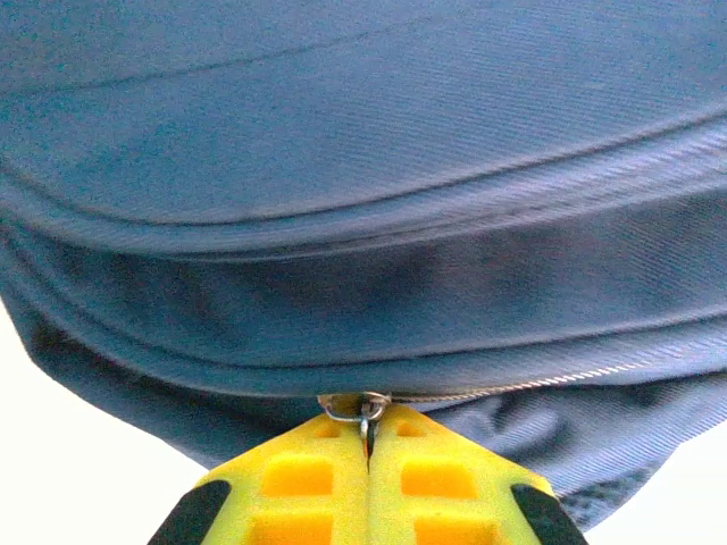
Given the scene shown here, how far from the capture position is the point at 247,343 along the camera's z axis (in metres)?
0.09

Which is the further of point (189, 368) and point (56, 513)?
point (56, 513)

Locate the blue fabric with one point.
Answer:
(364, 170)

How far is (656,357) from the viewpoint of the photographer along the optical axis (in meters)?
0.09

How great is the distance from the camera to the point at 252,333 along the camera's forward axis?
91mm

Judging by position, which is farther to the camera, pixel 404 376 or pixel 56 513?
pixel 56 513

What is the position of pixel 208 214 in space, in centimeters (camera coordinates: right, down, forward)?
(-2.9, -1.1, 8.3)

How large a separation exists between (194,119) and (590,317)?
0.291 ft

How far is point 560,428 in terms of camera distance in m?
0.10

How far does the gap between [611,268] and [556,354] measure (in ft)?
0.07

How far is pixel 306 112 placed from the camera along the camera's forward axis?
0.284 feet

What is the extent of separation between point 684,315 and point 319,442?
0.244 ft

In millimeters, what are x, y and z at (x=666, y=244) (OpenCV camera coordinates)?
(59, -5, 85)

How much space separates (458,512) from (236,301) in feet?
0.19

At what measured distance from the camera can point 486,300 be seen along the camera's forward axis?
89 millimetres

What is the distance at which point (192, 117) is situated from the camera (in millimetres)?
89

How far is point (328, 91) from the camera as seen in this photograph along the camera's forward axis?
0.09m

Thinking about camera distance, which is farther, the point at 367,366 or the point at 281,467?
the point at 367,366
